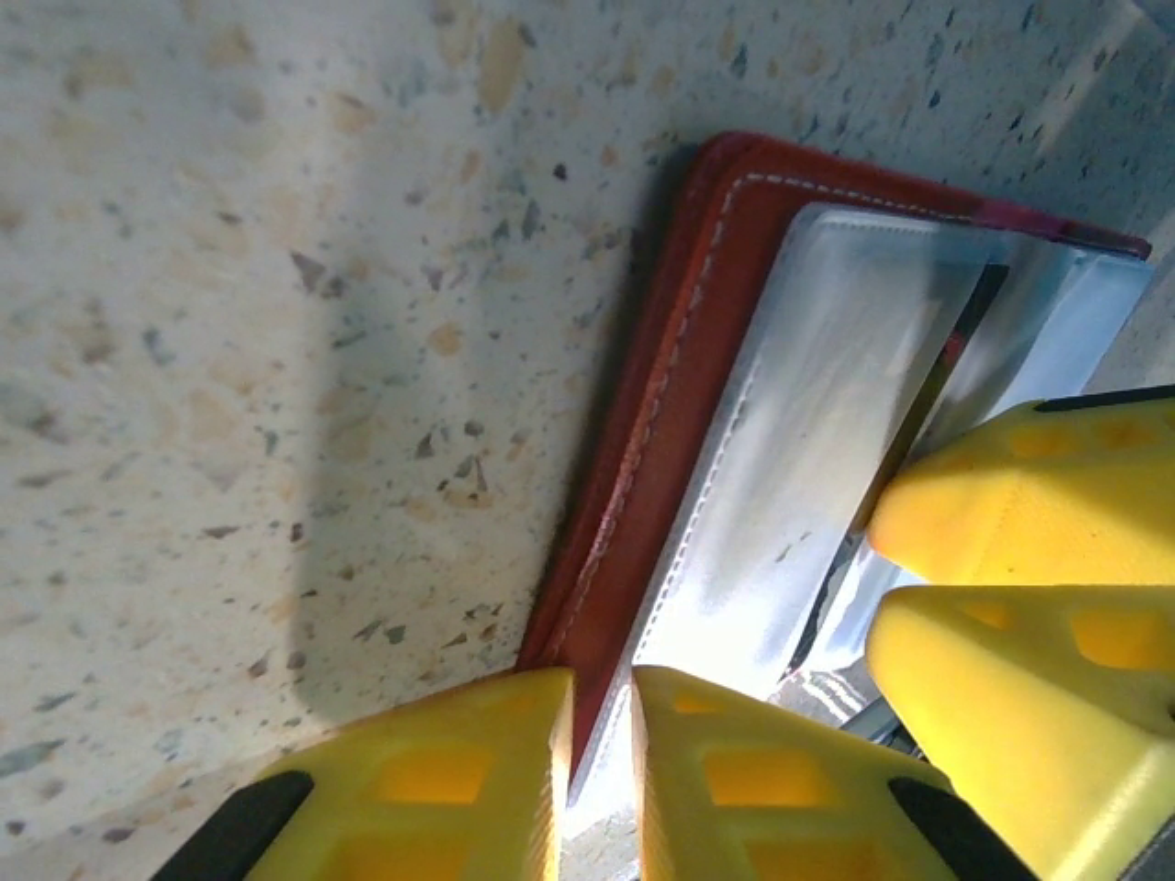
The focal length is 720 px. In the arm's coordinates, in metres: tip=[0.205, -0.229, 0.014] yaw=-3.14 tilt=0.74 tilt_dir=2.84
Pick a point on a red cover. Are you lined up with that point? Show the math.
Red cover: pixel (643, 423)
Going straight down, the gripper lands at: (596, 700)
Gap right in the picture: about 0.008 m
Gap up in the picture: about 0.040 m
Picture right, in the arm's axes = (cos(yaw), sin(yaw)) = (cos(-3.14), sin(-3.14)) = (-1.000, -0.002)
Picture up, in the arm's axes = (-sin(yaw), cos(yaw)) = (0.002, -1.000)
Move = gap right * picture right + gap up * picture up = 0.008 * (-1.000, -0.002) + 0.040 * (0.002, -1.000) = (-0.008, -0.040) m
Target = tip + move = (0.205, -0.229) + (-0.008, -0.040) = (0.197, -0.269) m
Length of the move = sqrt((-0.008)^2 + (-0.040)^2) = 0.041 m
Lined up (within 0.02 m)? 0.041 >= 0.02, so no
